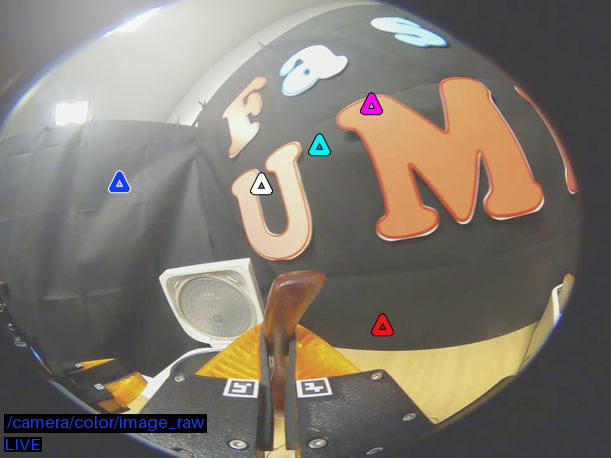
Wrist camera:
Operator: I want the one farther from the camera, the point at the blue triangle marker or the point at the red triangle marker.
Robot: point at the blue triangle marker
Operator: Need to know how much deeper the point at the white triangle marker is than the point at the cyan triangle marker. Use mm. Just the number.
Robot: 158
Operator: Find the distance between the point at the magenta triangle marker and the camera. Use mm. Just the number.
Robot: 372
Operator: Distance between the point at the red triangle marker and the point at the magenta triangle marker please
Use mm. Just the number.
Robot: 631
